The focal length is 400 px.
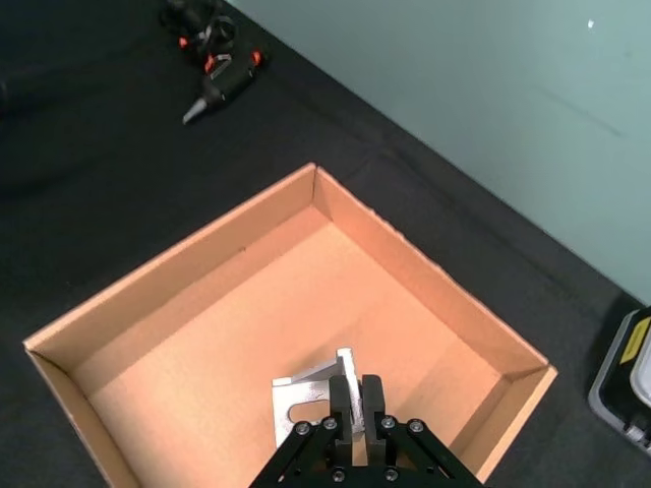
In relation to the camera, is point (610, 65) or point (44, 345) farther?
point (610, 65)

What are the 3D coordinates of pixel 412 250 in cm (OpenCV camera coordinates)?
(5.6, 0.4, 25.7)

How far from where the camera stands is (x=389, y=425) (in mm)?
135

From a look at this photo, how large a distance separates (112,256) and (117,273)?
1.4 centimetres

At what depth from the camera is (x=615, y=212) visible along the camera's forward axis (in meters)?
0.55

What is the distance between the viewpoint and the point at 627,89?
462 mm

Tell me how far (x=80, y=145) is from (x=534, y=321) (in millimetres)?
375

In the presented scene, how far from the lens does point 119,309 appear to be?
22.9 centimetres

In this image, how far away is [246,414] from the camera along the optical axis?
227 millimetres

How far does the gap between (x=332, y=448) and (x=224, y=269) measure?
170mm

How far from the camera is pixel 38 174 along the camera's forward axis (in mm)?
303

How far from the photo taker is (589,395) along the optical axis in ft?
0.84

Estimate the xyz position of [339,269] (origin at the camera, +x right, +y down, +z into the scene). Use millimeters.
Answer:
(10, 18, 286)

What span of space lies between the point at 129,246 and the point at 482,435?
255 mm

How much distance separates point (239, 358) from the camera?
244 mm

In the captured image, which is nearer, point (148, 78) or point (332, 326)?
point (332, 326)

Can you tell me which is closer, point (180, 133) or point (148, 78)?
point (180, 133)

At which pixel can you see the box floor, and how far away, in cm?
(233, 346), 24.8 cm
